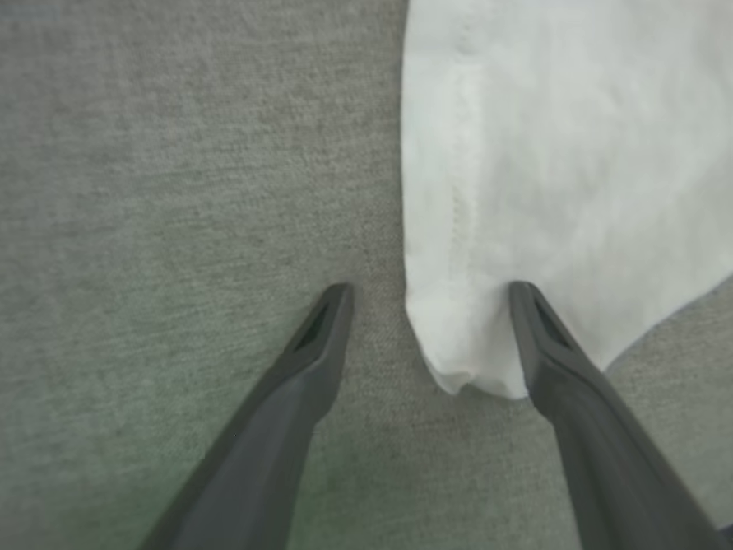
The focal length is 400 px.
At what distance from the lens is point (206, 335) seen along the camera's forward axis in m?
0.088

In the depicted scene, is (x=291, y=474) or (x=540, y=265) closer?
(x=291, y=474)

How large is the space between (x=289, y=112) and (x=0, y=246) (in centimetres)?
6.3

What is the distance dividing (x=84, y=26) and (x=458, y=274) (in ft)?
0.299

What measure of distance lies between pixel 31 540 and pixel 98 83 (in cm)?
9.9

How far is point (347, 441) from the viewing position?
93 millimetres

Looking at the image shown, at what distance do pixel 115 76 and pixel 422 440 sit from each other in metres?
0.100

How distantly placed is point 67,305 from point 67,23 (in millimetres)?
55

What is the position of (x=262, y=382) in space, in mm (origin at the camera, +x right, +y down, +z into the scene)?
(-19, 20, 77)

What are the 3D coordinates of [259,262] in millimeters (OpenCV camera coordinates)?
(-22, -3, 87)

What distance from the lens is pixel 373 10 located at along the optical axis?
82 millimetres

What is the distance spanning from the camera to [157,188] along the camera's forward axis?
84 mm

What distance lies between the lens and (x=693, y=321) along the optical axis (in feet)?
0.316

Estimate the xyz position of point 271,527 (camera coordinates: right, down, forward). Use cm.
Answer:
(-1.5, 4.0, 6.6)

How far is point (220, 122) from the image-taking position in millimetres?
83

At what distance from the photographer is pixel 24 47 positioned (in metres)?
0.081

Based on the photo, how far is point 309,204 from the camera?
8.6cm

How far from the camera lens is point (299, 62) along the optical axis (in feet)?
0.270

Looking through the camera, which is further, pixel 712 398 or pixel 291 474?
pixel 712 398

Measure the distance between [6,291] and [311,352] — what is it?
62mm
